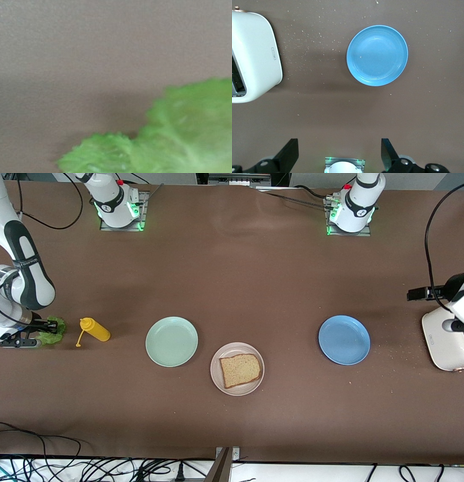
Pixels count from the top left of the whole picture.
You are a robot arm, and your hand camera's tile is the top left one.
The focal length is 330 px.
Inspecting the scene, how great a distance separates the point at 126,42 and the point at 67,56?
2.7 centimetres

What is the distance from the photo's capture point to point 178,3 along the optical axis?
142 millimetres

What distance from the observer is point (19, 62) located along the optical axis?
150 millimetres

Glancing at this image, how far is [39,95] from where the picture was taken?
0.496 ft

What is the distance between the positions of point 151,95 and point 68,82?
38 millimetres

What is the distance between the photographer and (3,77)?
0.15 m

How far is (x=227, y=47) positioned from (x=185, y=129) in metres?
0.04

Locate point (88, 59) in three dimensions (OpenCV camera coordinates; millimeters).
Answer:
(-12, -12, 147)

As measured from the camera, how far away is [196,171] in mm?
134

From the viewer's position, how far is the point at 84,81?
5.85 inches

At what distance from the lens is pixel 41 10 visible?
0.15 meters

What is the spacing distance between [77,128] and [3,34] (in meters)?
0.05

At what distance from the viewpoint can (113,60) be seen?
147mm

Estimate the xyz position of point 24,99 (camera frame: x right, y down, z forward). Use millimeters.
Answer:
(-40, 6, 152)
